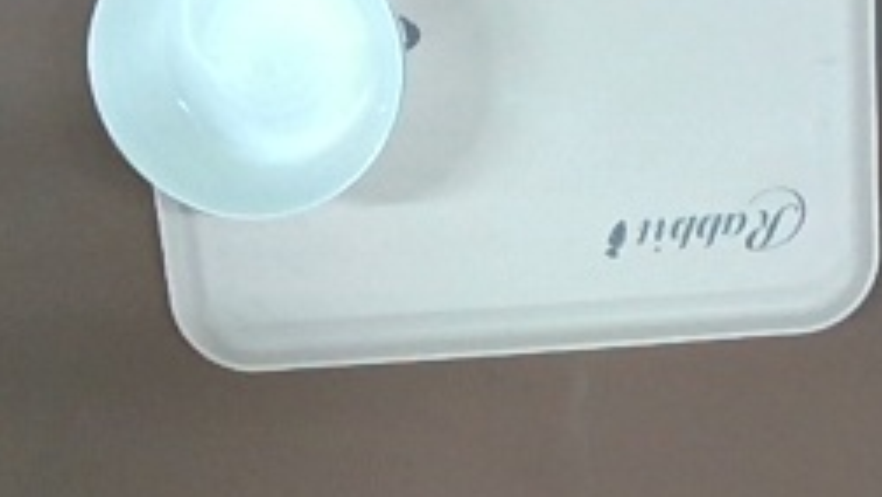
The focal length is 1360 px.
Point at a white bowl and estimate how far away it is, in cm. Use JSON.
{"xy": [243, 54], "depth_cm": 55.4}
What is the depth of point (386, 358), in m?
0.60
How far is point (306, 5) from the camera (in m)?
0.55
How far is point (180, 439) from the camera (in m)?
0.61
